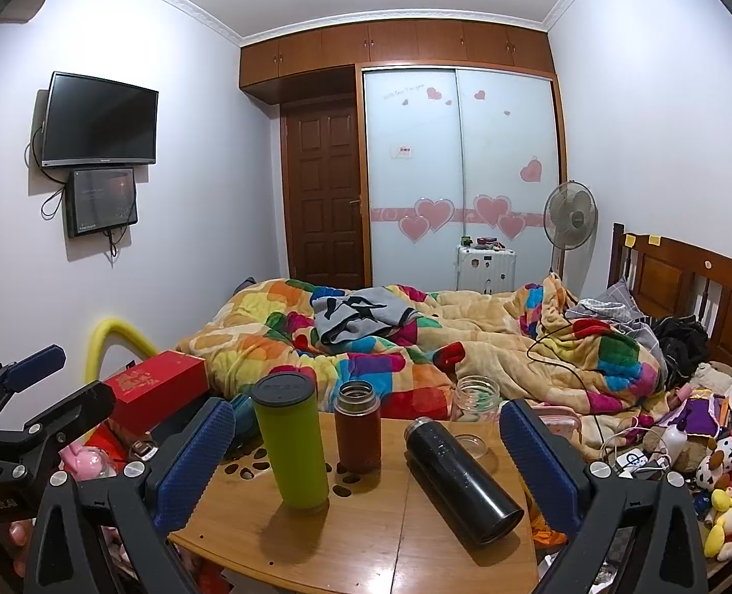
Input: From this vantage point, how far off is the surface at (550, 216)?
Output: ~62.8 in.
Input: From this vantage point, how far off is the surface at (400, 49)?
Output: ~73.9 in.
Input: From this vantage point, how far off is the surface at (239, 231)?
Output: ~95.3 in.
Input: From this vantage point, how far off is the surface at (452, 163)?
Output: ~84.6 in.
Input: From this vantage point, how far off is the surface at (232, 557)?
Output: ~9.6 in.
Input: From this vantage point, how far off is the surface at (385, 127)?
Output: ~84.9 in.
